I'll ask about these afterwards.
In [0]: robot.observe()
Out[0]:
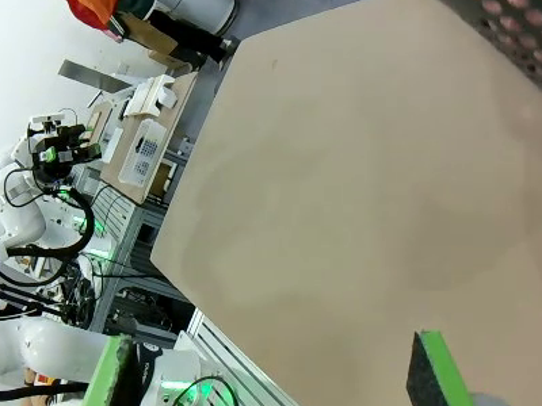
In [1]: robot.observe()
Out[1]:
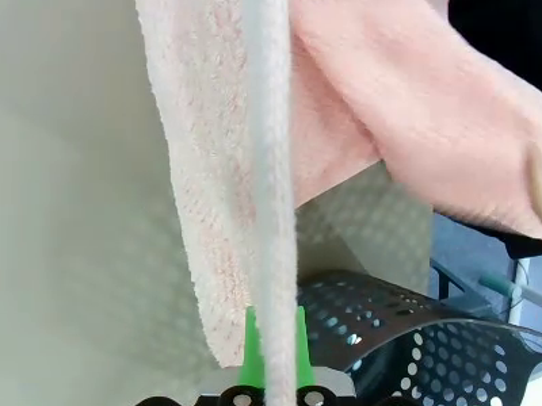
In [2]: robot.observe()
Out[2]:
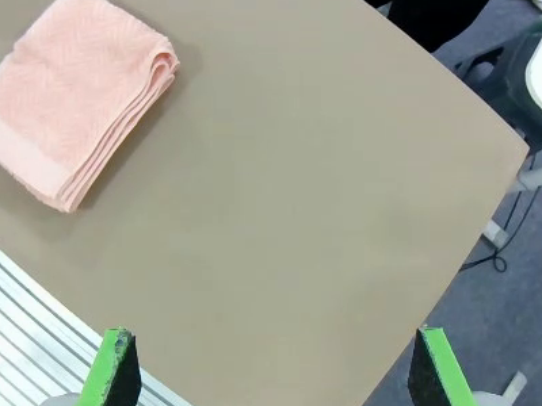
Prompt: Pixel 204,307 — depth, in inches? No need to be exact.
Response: 24 inches

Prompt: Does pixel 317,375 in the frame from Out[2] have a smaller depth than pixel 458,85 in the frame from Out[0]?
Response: nope

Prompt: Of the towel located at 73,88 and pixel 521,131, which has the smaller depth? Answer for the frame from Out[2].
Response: the towel located at 73,88

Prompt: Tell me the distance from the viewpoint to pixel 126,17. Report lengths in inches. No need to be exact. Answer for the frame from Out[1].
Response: 16 inches

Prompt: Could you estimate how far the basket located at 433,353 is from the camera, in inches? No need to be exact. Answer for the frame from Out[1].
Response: 20 inches

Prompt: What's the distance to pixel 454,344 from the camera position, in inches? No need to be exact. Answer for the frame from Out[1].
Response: 19 inches

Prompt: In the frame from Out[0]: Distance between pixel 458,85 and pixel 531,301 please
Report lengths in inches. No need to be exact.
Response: 11 inches

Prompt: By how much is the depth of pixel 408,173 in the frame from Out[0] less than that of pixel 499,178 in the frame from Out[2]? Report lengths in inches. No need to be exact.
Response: 5 inches

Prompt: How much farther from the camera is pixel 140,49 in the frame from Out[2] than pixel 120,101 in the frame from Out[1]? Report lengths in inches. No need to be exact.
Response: 6 inches

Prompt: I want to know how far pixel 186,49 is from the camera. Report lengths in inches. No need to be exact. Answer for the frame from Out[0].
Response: 135 inches

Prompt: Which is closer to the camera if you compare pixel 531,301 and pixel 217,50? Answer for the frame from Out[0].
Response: pixel 531,301

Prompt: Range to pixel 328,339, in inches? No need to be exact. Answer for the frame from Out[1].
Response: 15 inches

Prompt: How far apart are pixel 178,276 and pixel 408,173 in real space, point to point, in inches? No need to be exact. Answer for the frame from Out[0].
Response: 23 inches

